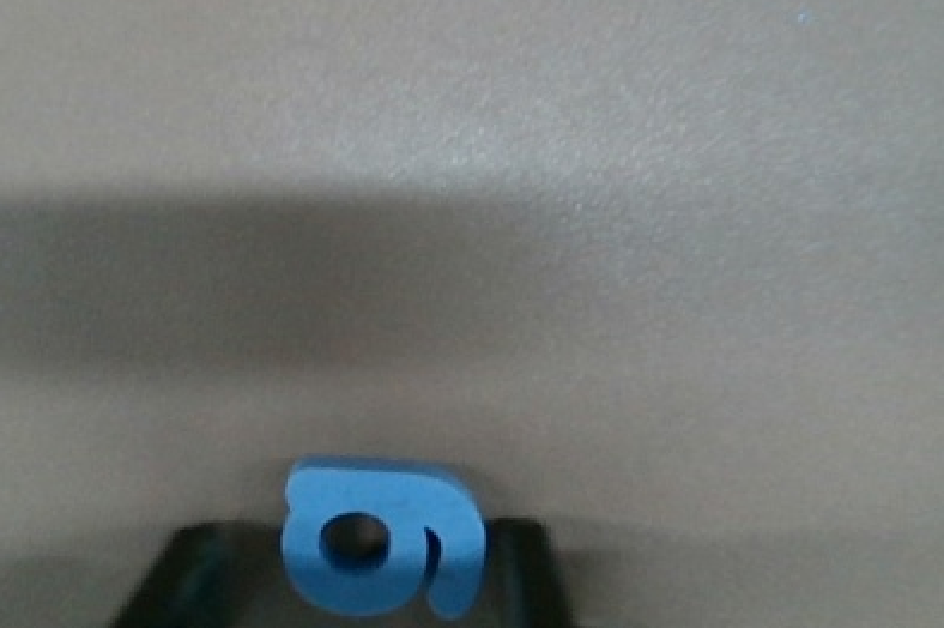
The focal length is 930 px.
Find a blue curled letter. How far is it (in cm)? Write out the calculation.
Location: (430, 516)
Edges: (281, 535), (485, 540)
Apparent span = √((485 − 281)² + (540 − 535)²) = 204 px
Actual span ≈ 3.2 cm
Depth = focal length × actual span ÷ apparent span = 930 × 3.2 ÷ 204 = 14.6 cm
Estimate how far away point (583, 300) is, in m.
0.156
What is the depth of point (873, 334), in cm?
15.7
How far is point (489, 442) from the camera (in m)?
0.156
